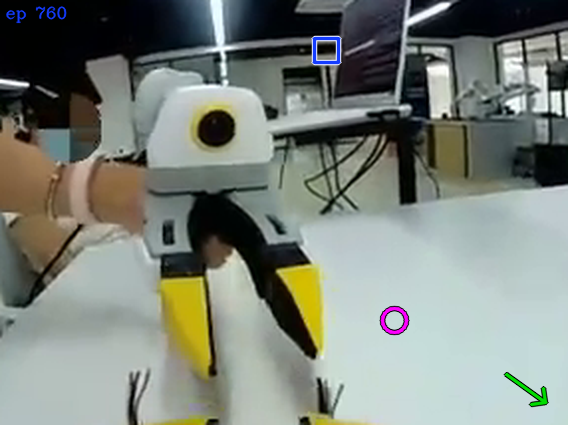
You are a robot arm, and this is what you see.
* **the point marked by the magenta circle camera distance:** 29.4 cm
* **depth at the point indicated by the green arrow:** 17.7 cm
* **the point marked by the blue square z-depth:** 563.4 cm
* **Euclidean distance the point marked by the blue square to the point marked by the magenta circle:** 587.1 cm
